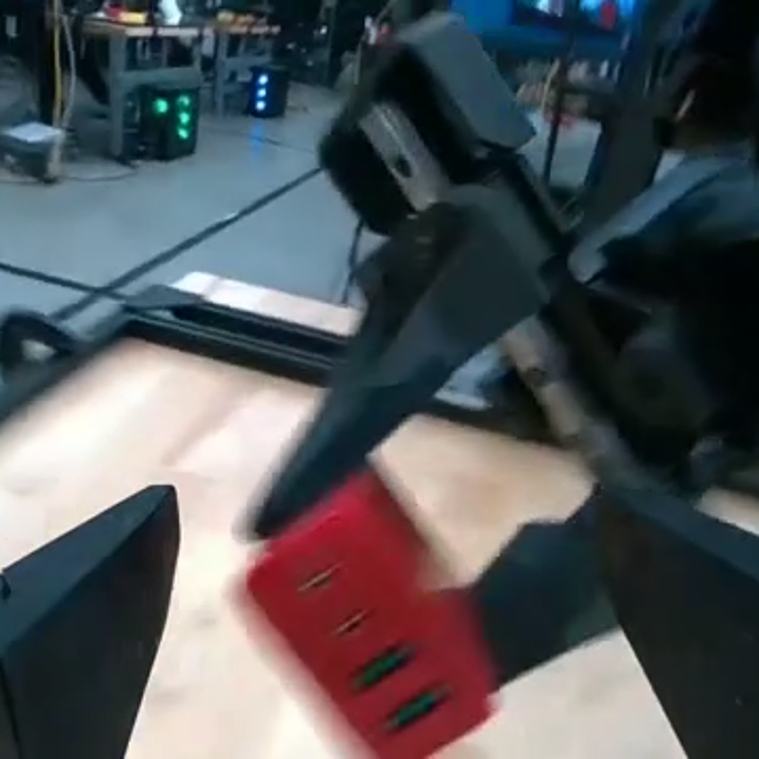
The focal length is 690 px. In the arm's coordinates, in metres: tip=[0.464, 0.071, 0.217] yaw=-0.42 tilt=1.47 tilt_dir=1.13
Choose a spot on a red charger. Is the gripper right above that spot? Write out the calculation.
Red charger: pixel (363, 610)
Spot straight below the gripper: (369, 568)
Error right in the image ~ 0.000 m
Error up in the image ~ -0.001 m
Image right, in the arm's axes = (cos(yaw), sin(yaw)) = (cos(-0.42), sin(-0.42)) = (0.913, -0.408)
Image up, in the arm's axes = (-sin(yaw), cos(yaw)) = (0.408, 0.913)
Move = error right * image right + error up * image up = 0.000 * (0.913, -0.408) + (-0.001) * (0.408, 0.913) = (0.000, -0.001) m
Target = tip + move = (0.464, 0.071) + (0.000, -0.001) = (0.464, 0.070) m
Distance to move = sqrt(0.000**2 + (-0.001)**2) = 0.001 m
Lined up (within 0.02 m)? 0.001 < 0.02, so yes
